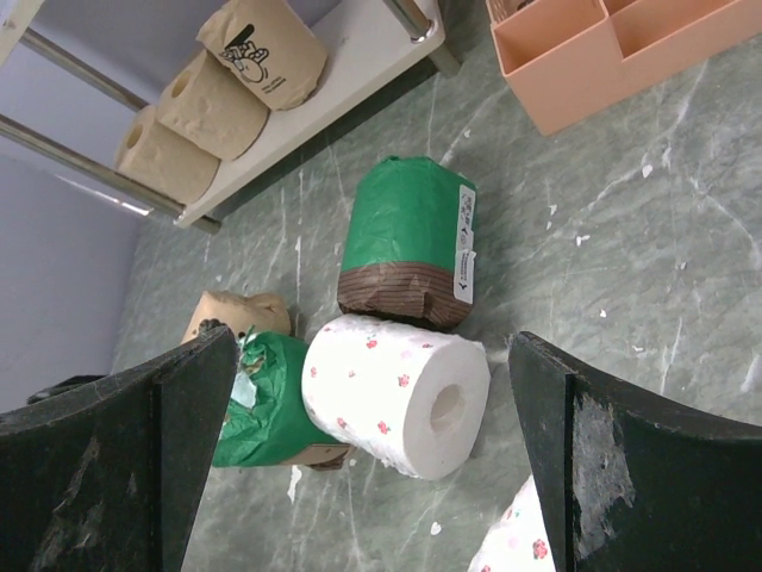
How far should I advance the hand so its fingertips are level with the green roll near (408,250)?
about 17.2 centimetres

can u tell if the green roll near (408,250) is left or right of gripper
right

